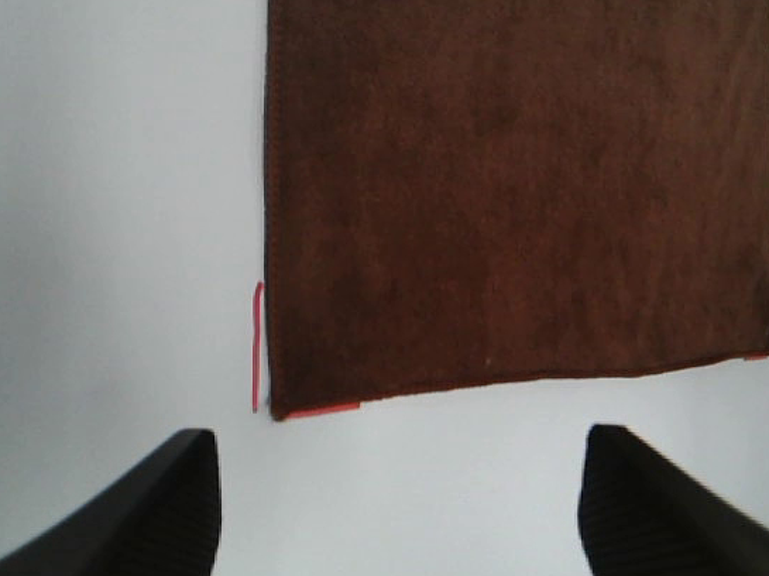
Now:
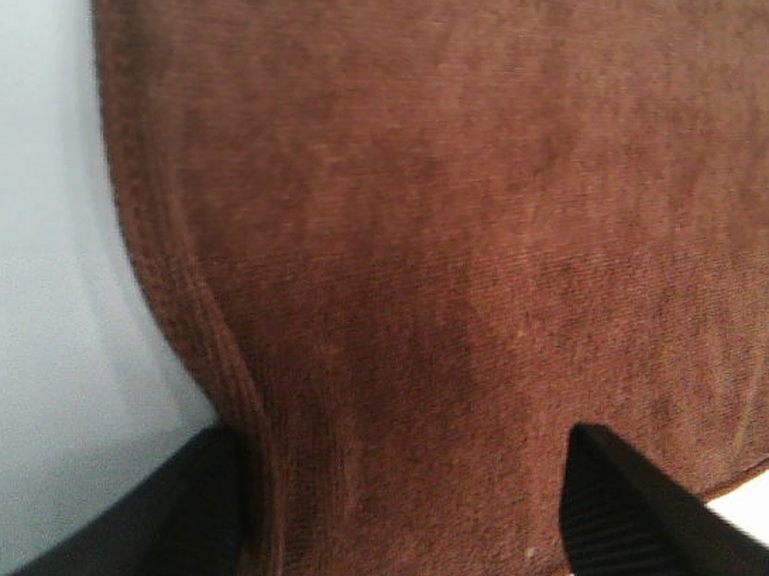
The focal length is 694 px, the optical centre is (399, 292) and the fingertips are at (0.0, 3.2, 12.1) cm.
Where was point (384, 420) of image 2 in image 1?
[399, 247]
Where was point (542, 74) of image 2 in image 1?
[496, 71]
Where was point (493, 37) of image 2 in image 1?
[466, 46]
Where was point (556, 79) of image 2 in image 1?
[505, 76]
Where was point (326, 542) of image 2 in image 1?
[365, 303]
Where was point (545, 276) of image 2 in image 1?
[498, 190]
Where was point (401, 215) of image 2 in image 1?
[413, 133]
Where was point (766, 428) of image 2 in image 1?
[663, 342]
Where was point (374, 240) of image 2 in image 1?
[398, 143]
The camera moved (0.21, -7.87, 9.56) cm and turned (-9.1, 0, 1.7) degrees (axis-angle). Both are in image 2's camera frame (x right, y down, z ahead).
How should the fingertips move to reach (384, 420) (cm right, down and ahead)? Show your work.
In image 1: (399, 247)
Lens distortion: small
Corrected for the turn = (399, 247) rotated by (9.1, 0, -1.7) degrees = (396, 134)
Disparity in y = 134 - 420 = -286 px
Pixels from centre = 134 - 292 = -158 px
Depth = (focal length * move down - pixels from centre * move ahead) / disparity = (694 * (-7.87) - (-158) * 9.56) / (-286) = (-5461.78 - (-1510.48)) / (-286) = -3951.3 / (-286) = 13.8 cm
Right of the camera = (x - centre x) * depth / focal length = (384 - 399) * 13.8 / 694 = -0.3 cm
Down from the camera = (y - centre y) * depth / focal length = (420 - 292) * 13.8 / 694 = 2.5 cm
Offset = (right, down, depth) - fingertips = (-0.3, 2.5, 13.8) - (0.0, 3.2, 12.1) = (-0.3, -0.7, 1.7) cm
Would the fingertips close on that exact spot? no
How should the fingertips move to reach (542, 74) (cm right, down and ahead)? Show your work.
In image 1: (496, 71)
Lens distortion: small
Corrected for the turn = (496, 71) rotated by (9.1, 0, -1.7) degrees = (494, -61)
Disparity in y = -61 - 74 = -135 px
Pixels from centre = -61 - 292 = -353 px
Depth = (focal length * move down - pixels from centre * move ahead) / disparity = (694 * (-7.87) - (-353) * 9.56) / (-135) = (-5461.78 - (-3374.68)) / (-135) = -2087.1 / (-135) = 15.5 cm
Right of the camera = (x - centre x) * depth / focal length = (542 - 399) * 15.5 / 694 = 3.2 cm
Down from the camera = (y - centre y) * depth / focal length = (74 - 292) * 15.5 / 694 = -4.9 cm
Offset = (right, down, depth) - fingertips = (3.2, -4.9, 15.5) - (0.0, 3.2, 12.1) = (3.2, -8.1, 3.4) cm
Would the fingertips close on that exact spot? no
